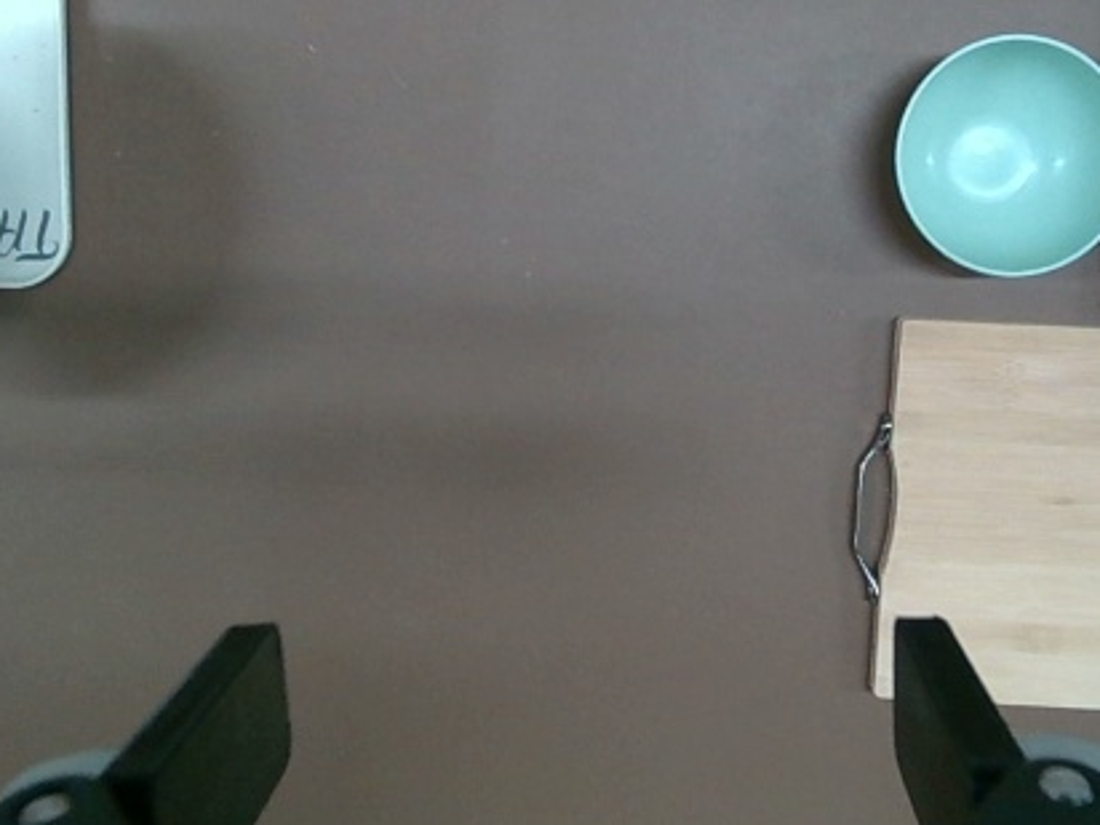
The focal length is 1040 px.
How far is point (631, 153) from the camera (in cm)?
62.1
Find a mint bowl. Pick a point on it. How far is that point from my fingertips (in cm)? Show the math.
Where the fingertips would meet: pixel (592, 636), depth: about 16.4 cm
Mint bowl: pixel (1015, 150), depth: about 60.6 cm
Forward = object depth - fingertip depth = 60.6 - 16.4 = 44.2 cm
Right of the fingertips: about 22.0 cm
Down from the fingertips: about -12.4 cm
Total distance = sqrt(forward^2 + right^2 + down^2) = sqrt(44.2^2 + 22.0^2 + (-12.4)^2) = 50.9 cm
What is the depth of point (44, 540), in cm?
64.3
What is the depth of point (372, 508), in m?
0.639
